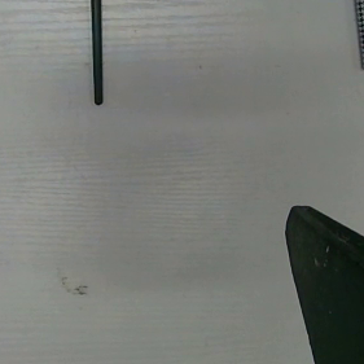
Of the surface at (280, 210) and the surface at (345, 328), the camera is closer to the surface at (345, 328).
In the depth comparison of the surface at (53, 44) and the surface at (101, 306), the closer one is the surface at (53, 44).
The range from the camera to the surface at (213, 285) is 30.3 centimetres.
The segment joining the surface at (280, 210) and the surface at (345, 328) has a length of 18.8 centimetres.
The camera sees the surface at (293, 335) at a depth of 31.7 centimetres.
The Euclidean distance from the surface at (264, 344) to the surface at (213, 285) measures 5.2 centimetres.
